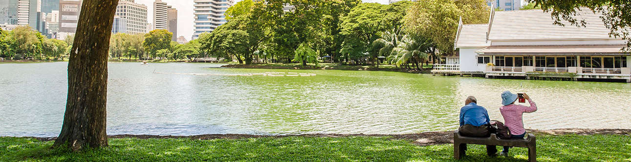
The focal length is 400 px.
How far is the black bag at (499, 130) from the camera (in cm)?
508.6
